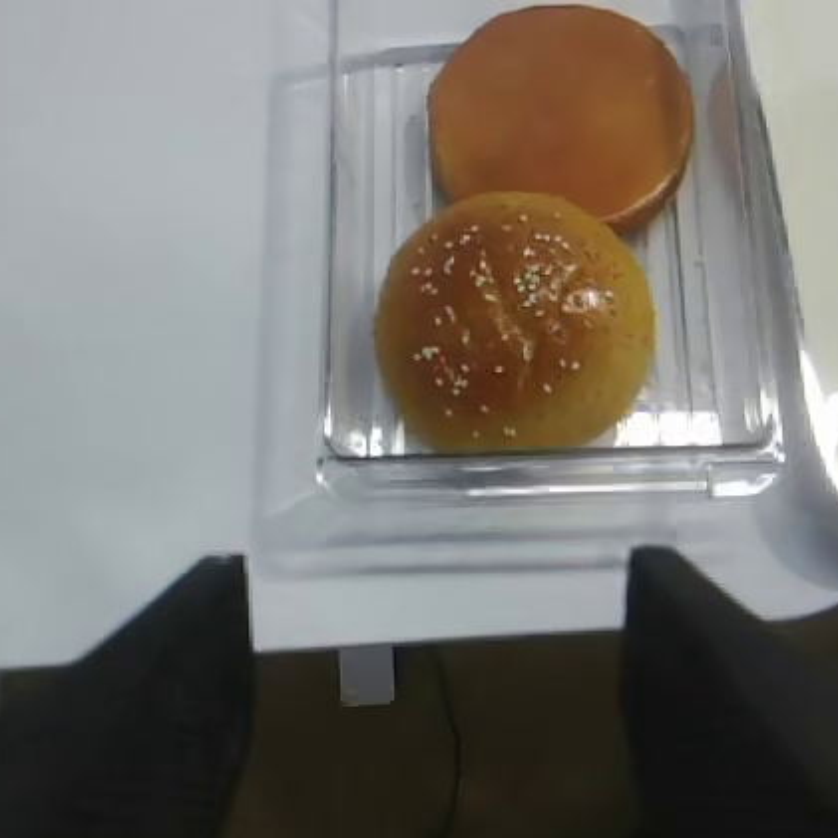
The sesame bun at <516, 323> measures 0.089 meters across.
